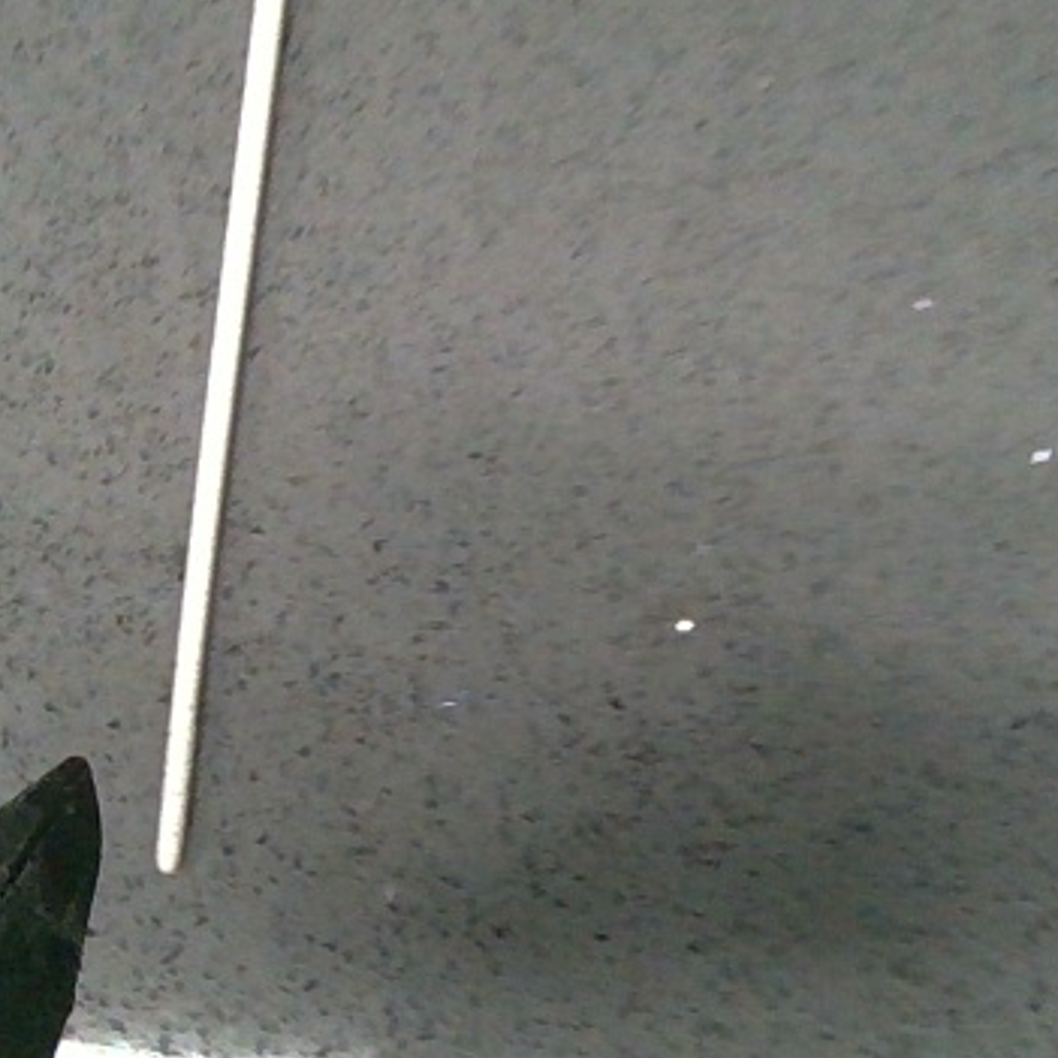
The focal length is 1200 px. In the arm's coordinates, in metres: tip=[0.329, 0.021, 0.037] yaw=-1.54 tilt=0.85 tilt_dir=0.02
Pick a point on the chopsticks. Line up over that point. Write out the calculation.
Chopsticks: at (224, 390)
Going straight down, the gripper lands at: (495, 869)
Offset right in the image ≈ -0.062 m
Offset up in the image ≈ 0.101 m
Image right, in the arm's axes = (cos(yaw), sin(yaw)) = (cos(-1.54), sin(-1.54)) = (0.031, -1.000)
Image up, in the arm's axes = (-sin(yaw), cos(yaw)) = (1.000, 0.031)
Move = offset right * image right + offset up * image up = -0.062 * (0.031, -1.000) + 0.101 * (1.000, 0.031) = (0.099, 0.065) m
Target = tip + move = (0.329, 0.021) + (0.099, 0.065) = (0.428, 0.086) m
Distance to move = sqrt(0.099^2 + 0.065^2) = 0.118 m
Lined up before the move (within 0.02 m)? 0.118 >= 0.02, so no
